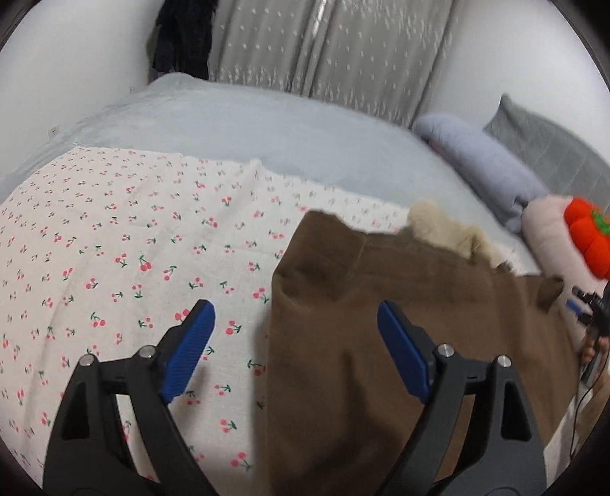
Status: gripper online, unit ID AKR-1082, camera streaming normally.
> Find the distance between point (471, 298) and the camera. Reply in plain English.
The distance between the lens and point (471, 298) is 18.3 centimetres.
> How far into the scene is point (190, 153), counting from the camera? Reply in plain English.
From the lens, point (190, 153) is about 32.5 centimetres away.
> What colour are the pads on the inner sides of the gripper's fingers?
Blue
> The cherry-print cloth @ (134, 237) and the pale blue blanket @ (267, 126): which one is nearer to the camera? Reply in plain English.
The nearer to the camera, of the cherry-print cloth @ (134, 237) and the pale blue blanket @ (267, 126), is the cherry-print cloth.
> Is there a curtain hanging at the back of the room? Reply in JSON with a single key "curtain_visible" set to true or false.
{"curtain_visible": true}
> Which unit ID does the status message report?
AKR-1082
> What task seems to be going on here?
Handling or folding a brown garment
